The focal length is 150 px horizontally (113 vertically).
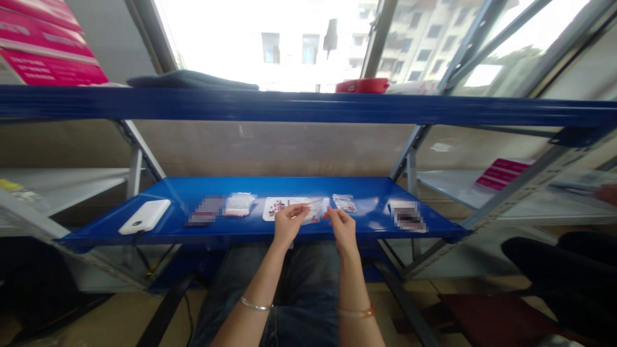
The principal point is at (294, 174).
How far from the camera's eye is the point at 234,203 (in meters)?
0.509

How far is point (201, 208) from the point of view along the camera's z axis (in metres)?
0.491

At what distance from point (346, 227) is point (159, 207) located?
569mm

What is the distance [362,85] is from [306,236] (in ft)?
2.170

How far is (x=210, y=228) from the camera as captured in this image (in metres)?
0.474

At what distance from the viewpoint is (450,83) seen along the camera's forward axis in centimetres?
51.3

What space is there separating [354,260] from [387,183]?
66.2 centimetres

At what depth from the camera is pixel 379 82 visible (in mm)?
234

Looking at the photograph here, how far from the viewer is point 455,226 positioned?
1.549 feet

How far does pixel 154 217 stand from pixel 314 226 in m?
0.469

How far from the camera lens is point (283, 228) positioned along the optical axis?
1.040ft

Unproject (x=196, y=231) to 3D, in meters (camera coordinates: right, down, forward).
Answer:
(-0.301, 0.232, 0.474)

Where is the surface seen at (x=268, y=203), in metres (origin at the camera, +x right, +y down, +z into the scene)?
(-0.094, 0.138, 0.547)

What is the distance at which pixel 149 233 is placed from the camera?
41.6 cm

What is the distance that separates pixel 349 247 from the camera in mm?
304

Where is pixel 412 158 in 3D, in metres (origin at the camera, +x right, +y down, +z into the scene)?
(0.525, -0.098, 0.688)
